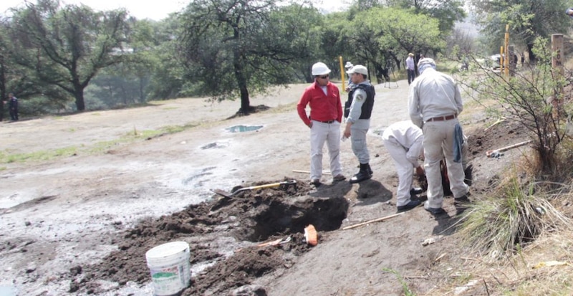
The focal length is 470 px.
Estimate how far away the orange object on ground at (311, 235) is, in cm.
561.7
